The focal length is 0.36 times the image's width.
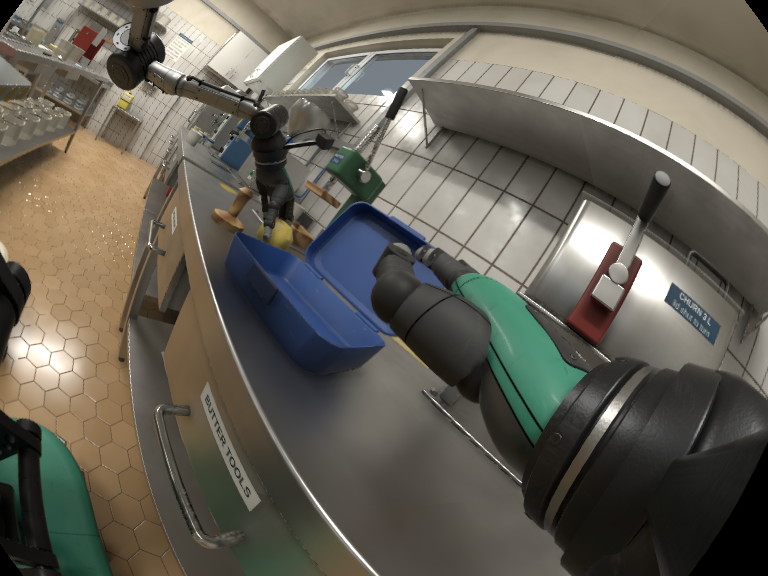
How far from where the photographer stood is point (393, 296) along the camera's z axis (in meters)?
0.103

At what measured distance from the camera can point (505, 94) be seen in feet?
2.074

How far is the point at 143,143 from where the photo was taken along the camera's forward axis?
2.747 m

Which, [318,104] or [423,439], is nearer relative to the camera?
[423,439]

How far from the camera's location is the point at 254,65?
2970mm

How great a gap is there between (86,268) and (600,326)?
2015 mm

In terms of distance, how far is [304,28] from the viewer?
109.85 inches

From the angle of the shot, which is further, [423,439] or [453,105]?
[453,105]

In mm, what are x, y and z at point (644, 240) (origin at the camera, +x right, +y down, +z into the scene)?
(400, -73, 290)

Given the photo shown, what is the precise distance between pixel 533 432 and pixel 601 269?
14.60 inches

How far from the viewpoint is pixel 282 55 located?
2.173m

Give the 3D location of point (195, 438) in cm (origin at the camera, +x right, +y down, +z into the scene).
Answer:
(-18.9, 15.1, 20.5)

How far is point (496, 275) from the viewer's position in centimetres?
79.5

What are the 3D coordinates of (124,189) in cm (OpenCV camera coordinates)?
(-265.1, -100.6, 183.0)

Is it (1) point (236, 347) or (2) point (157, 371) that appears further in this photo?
(2) point (157, 371)

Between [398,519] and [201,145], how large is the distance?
2180 millimetres

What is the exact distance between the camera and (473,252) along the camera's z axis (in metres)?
0.854

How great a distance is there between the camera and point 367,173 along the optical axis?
72.3 cm

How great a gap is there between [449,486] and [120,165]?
13.826ft

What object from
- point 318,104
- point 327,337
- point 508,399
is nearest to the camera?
point 508,399

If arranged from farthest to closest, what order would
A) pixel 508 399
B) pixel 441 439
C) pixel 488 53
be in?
pixel 488 53, pixel 441 439, pixel 508 399

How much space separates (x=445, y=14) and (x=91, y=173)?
3543 mm

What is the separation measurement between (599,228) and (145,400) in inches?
44.85
